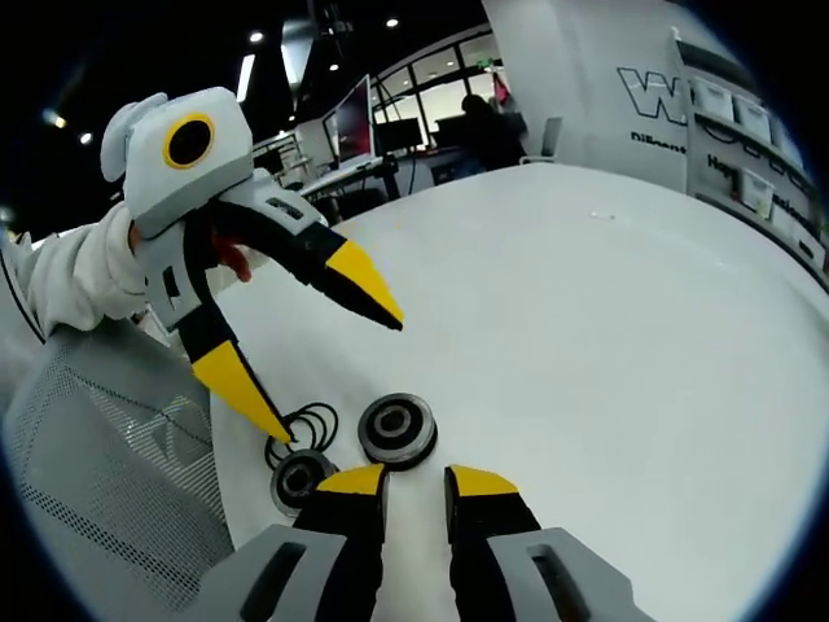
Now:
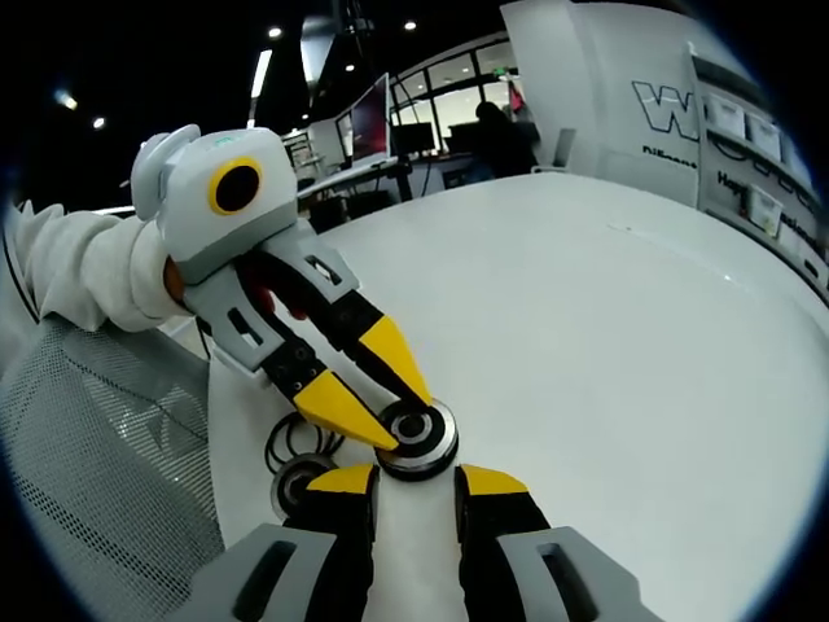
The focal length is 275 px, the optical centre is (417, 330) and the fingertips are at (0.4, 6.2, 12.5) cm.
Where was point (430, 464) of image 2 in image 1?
[408, 455]
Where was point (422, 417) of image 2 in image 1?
[402, 413]
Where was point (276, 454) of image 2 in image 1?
[275, 452]
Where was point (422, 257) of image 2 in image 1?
[409, 256]
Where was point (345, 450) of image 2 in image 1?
[335, 444]
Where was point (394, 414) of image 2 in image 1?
[377, 410]
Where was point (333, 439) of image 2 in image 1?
[326, 436]
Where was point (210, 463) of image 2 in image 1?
[216, 469]
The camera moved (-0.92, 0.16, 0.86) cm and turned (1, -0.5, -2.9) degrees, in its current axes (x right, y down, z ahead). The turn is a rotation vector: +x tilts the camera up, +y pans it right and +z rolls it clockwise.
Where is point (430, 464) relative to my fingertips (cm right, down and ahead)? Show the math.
In image 1: (408, 455)
Lens distortion: too large to triangulate
Estimated depth ≈ 11.6 cm
Right of the camera ≈ 0.6 cm
Down from the camera ≈ 6.2 cm
From the fingertips = (right, down, depth) − fingertips = (0.6, 6.2, 11.6) − (0.4, 6.2, 12.5) = (0.2, 0.0, -0.9) cm
Between the fingers? yes
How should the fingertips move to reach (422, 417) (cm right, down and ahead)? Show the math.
In image 1: (402, 413)
Lens distortion: too large to triangulate
Estimated depth ≈ 13.1 cm
Right of the camera ≈ 0.3 cm
Down from the camera ≈ 4.3 cm
From the fingertips = (right, down, depth) − fingertips = (0.3, 4.3, 13.1) − (0.4, 6.2, 12.5) = (-0.1, -1.9, 0.6) cm
Between the fingers? no
